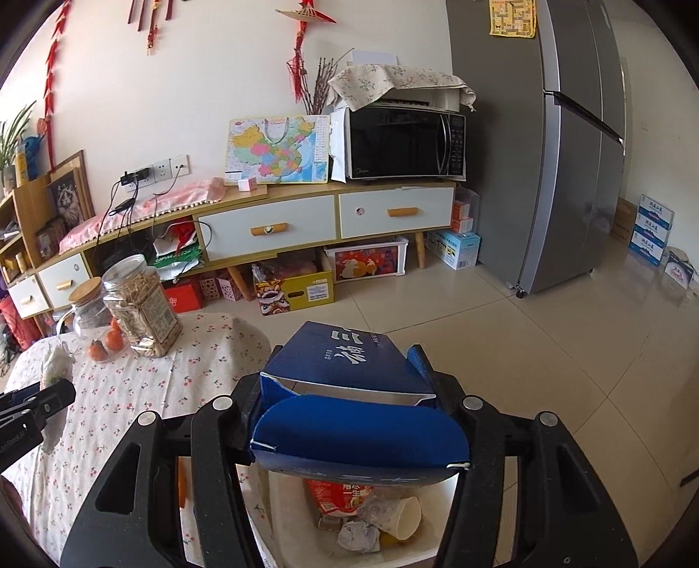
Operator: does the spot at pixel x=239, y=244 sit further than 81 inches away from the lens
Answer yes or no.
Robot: No
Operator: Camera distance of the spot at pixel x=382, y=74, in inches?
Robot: That's 24.7 inches.
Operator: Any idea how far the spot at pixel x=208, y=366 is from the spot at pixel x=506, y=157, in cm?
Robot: 113.9 centimeters or so.
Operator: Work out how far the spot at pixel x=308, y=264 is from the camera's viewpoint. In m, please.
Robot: Approximately 1.097 meters.
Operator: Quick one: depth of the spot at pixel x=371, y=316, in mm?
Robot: It's roughly 930 millimeters from the lens.
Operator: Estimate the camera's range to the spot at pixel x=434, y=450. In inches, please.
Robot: Estimated at 2.3 inches.
